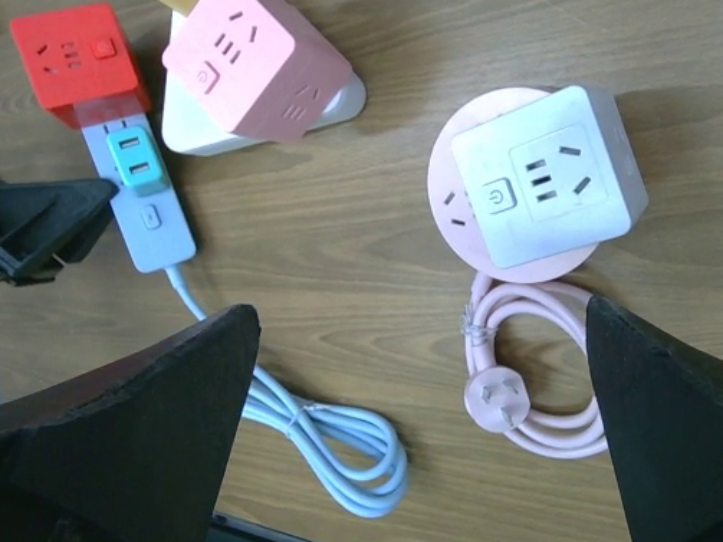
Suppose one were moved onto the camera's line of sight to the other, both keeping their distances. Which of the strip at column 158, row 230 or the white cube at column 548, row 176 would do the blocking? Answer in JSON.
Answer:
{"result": "the white cube"}
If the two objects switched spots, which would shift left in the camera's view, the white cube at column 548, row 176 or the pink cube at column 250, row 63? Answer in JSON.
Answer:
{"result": "the white cube"}
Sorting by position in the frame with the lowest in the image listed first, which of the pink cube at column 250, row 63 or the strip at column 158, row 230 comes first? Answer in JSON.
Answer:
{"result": "the strip"}
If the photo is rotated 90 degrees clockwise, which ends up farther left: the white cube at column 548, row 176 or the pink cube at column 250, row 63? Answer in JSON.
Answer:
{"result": "the white cube"}
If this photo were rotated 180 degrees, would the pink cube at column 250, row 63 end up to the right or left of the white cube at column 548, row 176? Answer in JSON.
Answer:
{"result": "right"}
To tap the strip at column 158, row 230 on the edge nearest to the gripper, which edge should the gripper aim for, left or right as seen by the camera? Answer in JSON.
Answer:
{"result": "right"}
